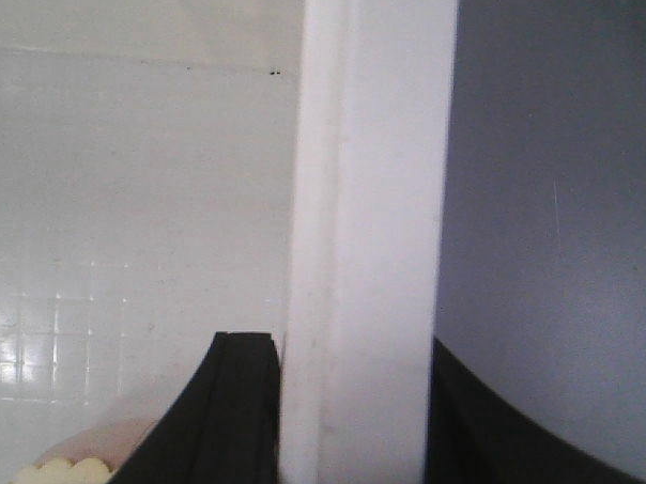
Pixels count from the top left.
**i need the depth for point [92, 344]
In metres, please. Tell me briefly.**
It's 0.282 metres away.

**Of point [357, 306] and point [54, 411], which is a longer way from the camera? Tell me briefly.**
Point [54, 411], I'd say.

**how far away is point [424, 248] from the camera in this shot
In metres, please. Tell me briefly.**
0.074 metres from the camera.

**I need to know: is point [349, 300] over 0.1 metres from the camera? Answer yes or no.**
No

